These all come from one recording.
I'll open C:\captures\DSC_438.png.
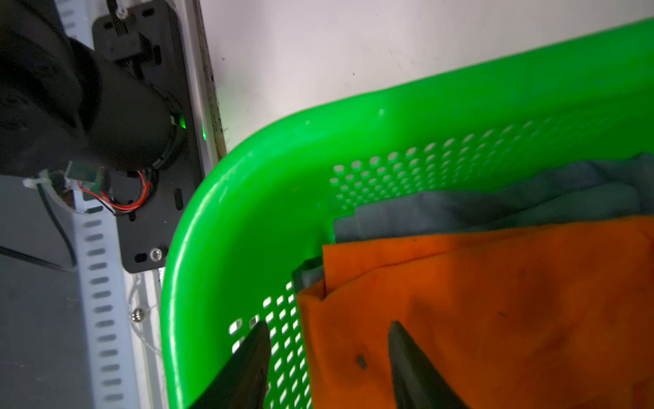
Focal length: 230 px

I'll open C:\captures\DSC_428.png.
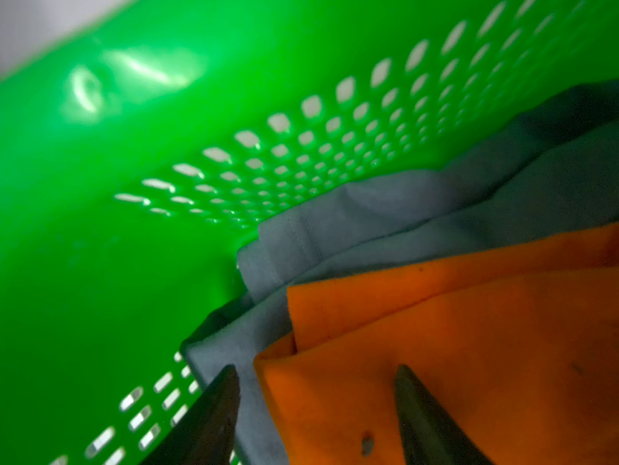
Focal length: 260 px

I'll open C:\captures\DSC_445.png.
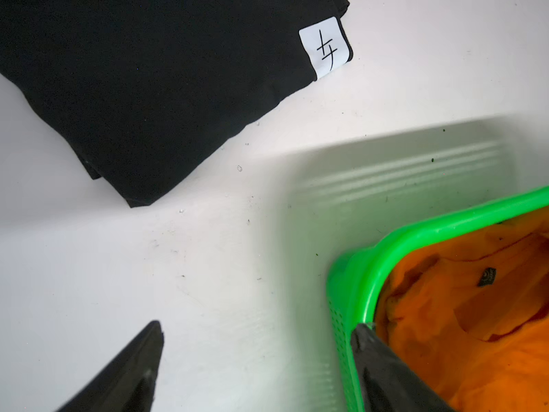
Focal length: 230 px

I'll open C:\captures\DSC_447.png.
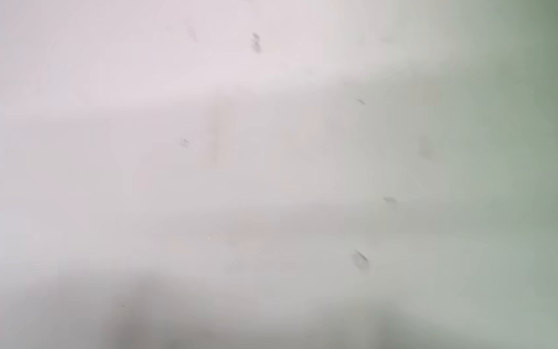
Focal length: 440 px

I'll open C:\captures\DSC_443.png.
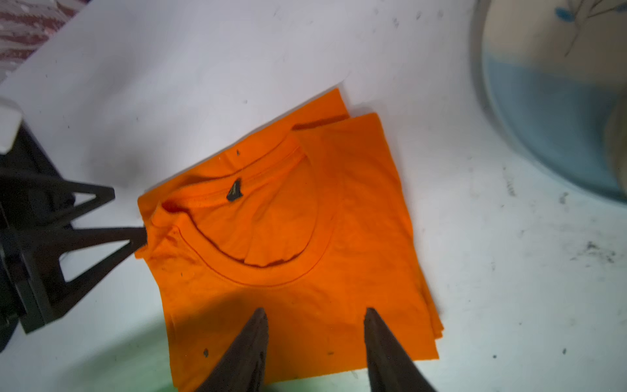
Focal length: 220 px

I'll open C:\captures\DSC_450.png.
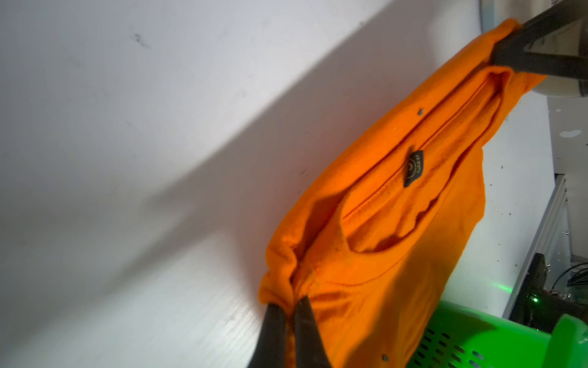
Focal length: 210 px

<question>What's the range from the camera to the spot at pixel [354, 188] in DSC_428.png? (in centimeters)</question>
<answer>12.6 cm</answer>
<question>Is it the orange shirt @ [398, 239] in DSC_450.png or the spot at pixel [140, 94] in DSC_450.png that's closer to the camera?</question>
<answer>the spot at pixel [140, 94] in DSC_450.png</answer>
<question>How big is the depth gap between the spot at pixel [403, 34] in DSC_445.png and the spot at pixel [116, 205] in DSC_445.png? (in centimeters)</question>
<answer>9.2 cm</answer>
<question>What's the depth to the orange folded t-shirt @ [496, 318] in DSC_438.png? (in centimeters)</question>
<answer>12.6 cm</answer>
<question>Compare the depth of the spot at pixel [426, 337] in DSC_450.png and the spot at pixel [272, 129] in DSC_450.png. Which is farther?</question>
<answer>the spot at pixel [426, 337] in DSC_450.png</answer>
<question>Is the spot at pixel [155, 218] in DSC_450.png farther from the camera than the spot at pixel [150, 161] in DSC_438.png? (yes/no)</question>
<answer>no</answer>
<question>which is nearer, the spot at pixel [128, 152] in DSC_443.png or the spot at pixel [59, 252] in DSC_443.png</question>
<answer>the spot at pixel [59, 252] in DSC_443.png</answer>
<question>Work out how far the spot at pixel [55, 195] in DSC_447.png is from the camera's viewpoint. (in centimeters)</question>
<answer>17.9 cm</answer>
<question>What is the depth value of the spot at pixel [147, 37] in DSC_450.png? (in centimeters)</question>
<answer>9.3 cm</answer>
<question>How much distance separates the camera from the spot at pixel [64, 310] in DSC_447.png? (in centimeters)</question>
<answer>15.2 cm</answer>
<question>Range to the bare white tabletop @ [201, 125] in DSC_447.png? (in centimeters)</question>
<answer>18.6 cm</answer>
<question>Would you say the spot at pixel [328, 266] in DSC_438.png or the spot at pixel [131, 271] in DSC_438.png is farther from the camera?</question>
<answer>the spot at pixel [131, 271] in DSC_438.png</answer>
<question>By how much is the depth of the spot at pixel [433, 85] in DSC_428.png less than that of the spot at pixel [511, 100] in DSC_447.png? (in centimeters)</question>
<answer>7.9 cm</answer>
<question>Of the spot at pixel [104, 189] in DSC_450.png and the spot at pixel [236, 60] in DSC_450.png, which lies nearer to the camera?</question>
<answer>the spot at pixel [104, 189] in DSC_450.png</answer>
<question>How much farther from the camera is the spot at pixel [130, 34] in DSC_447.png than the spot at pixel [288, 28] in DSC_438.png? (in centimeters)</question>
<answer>5.2 cm</answer>
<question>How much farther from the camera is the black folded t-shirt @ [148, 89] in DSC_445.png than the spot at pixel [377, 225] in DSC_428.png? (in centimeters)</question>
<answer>5.4 cm</answer>
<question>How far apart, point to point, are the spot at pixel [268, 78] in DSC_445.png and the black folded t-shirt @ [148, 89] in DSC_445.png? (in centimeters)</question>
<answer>10.2 cm</answer>
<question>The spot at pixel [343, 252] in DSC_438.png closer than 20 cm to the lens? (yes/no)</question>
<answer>yes</answer>
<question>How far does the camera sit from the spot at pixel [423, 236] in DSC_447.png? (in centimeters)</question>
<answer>15.0 cm</answer>
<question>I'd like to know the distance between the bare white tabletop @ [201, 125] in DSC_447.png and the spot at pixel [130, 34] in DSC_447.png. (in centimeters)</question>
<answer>8.2 cm</answer>
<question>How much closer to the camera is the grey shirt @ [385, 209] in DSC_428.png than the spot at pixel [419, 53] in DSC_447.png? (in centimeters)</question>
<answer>6.3 cm</answer>
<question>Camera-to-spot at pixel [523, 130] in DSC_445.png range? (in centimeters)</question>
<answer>33.6 cm</answer>
